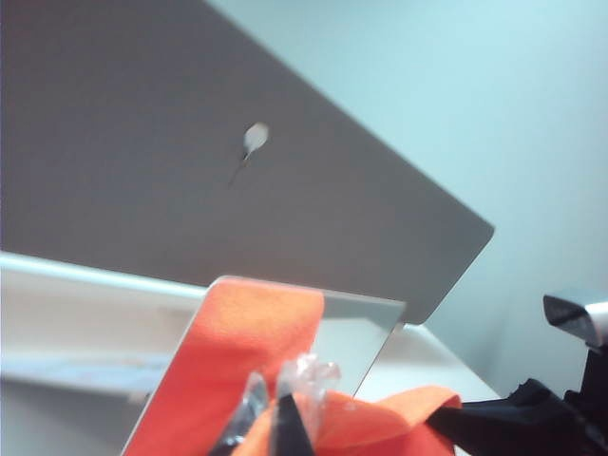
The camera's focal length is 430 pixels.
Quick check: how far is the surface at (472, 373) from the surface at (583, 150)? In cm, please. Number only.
68.8

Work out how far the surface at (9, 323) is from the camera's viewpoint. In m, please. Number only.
0.404

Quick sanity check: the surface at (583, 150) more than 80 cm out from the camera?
yes

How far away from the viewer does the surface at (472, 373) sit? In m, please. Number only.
1.104

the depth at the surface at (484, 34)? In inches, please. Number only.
44.9

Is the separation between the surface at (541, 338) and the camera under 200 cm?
yes

